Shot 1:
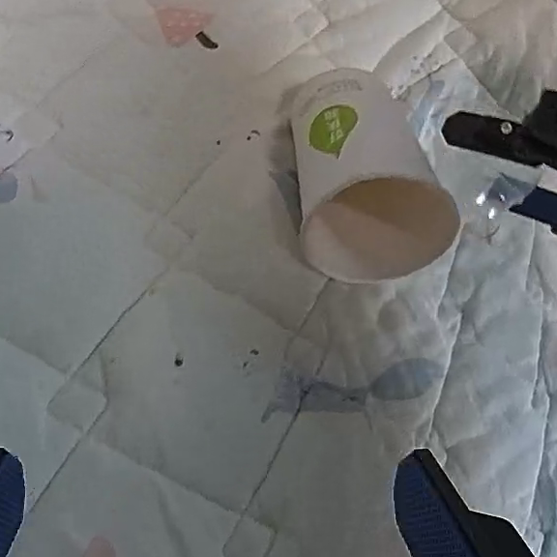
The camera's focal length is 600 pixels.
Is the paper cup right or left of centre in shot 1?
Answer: right
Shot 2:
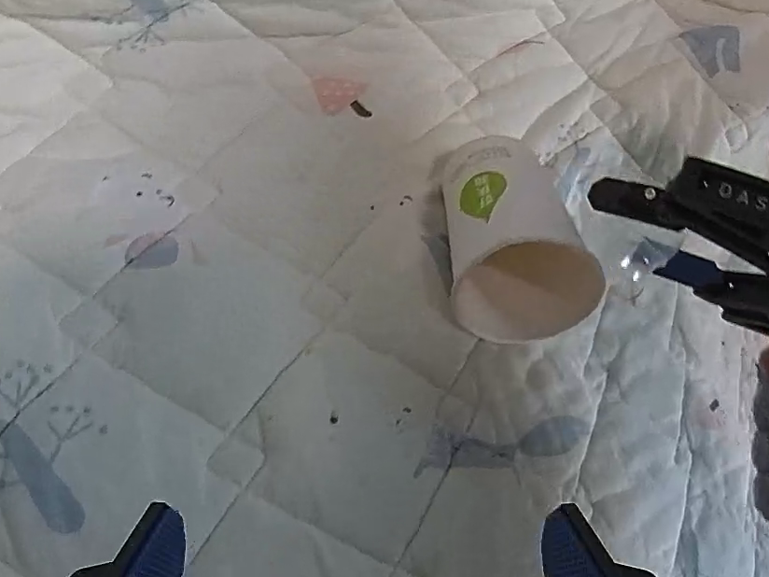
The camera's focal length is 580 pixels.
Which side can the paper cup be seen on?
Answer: right
